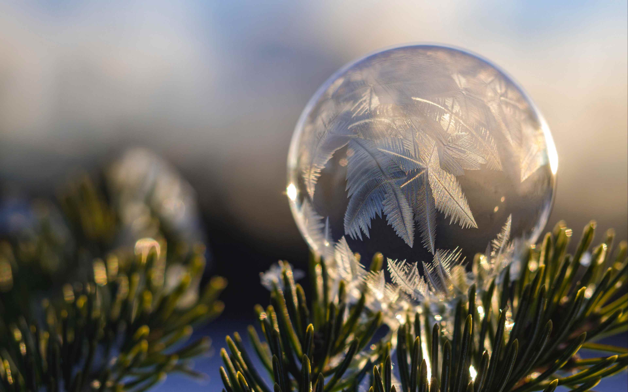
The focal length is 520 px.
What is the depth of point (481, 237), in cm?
9.5
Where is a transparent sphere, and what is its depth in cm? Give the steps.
Position in the image: (420, 158)
Opposite edges: (288, 162), (556, 154)
Apparent span = sqrt((556 - 288)**2 + (162 - 154)**2) = 268 px
Physical span ~ 5.0 cm
Distance from the camera = focal length * physical span / apparent span = 520 * 5.0 / 268 = 9.7 cm
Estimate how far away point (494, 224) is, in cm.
9.5
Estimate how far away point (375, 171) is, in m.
0.096
